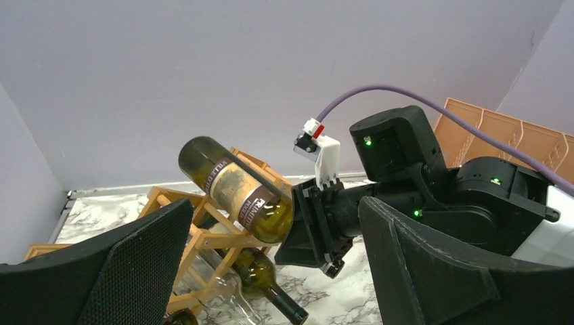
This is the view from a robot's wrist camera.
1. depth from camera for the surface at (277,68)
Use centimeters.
64.5
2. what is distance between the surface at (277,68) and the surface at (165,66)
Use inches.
9.1
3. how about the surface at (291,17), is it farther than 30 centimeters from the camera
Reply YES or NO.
YES
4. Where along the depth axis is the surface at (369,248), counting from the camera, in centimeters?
13.5
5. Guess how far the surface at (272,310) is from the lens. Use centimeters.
54.9
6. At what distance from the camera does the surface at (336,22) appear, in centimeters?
60.4
